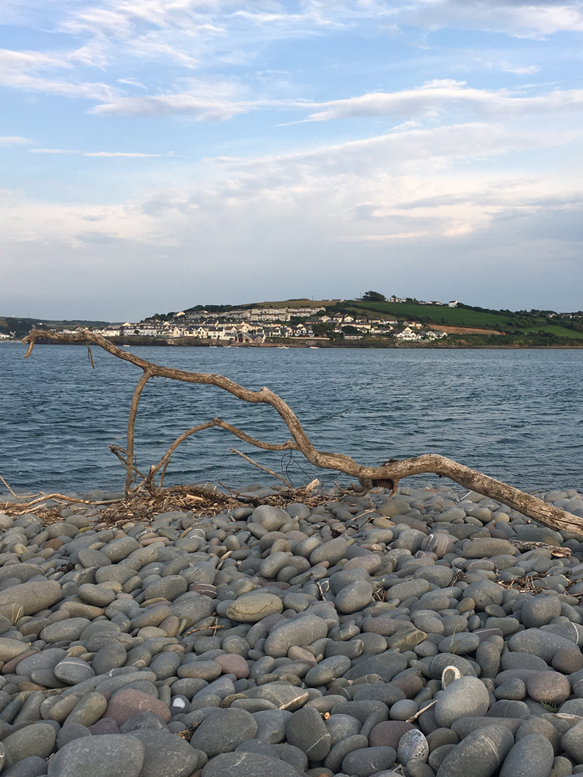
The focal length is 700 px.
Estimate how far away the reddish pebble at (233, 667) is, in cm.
422.3
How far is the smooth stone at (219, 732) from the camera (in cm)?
341.8
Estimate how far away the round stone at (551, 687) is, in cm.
362.1
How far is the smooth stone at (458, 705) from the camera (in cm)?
349.0
